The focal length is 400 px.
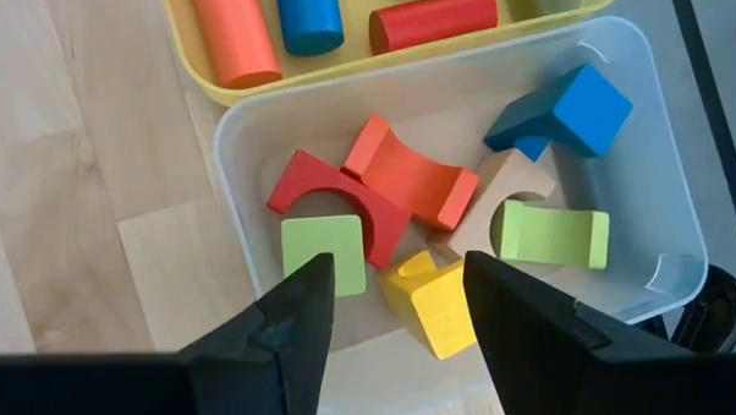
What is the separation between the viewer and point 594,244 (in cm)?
20.3

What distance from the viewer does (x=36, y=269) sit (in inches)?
7.05

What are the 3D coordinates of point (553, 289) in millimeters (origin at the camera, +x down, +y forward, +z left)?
(17, 82, -38)

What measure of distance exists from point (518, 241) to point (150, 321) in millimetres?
183

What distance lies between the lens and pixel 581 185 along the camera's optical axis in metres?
0.219

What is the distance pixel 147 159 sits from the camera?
0.628ft

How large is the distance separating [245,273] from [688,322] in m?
0.244

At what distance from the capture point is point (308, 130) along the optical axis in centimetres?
18.5

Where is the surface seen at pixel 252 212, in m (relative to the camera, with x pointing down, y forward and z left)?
(0.002, 0.198, 0.058)

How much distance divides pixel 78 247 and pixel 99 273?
0.015 metres

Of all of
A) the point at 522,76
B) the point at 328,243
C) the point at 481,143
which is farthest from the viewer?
the point at 481,143

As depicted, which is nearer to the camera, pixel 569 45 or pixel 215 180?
pixel 569 45

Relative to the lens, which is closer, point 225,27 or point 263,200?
point 225,27

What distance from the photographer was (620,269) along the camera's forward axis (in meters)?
0.201

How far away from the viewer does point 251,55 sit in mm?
177

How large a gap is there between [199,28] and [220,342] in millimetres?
182

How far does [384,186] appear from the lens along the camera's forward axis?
0.627ft

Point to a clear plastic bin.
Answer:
[653, 173]
